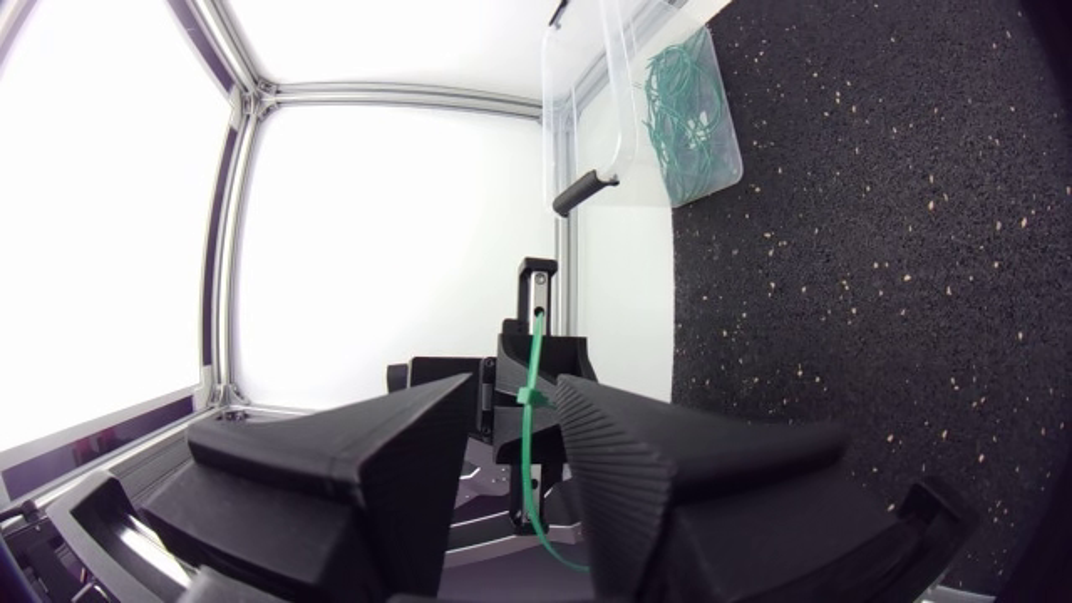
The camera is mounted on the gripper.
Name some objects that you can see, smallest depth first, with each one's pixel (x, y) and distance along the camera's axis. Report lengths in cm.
clear plastic container: [633, 96]; 28.0 cm
black handle: [588, 185]; 32.9 cm

